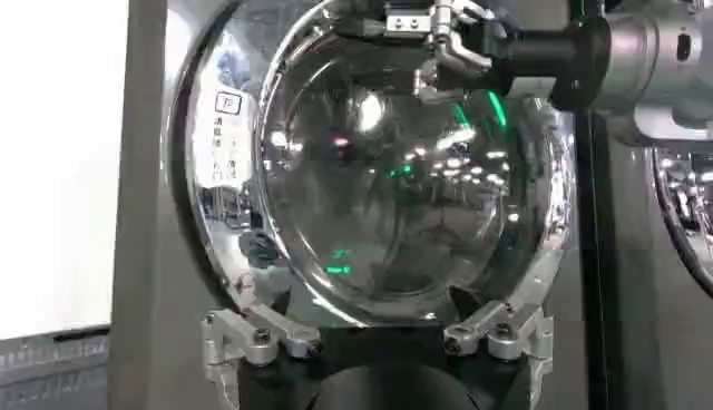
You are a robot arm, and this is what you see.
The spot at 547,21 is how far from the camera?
I'd say 600 millimeters.
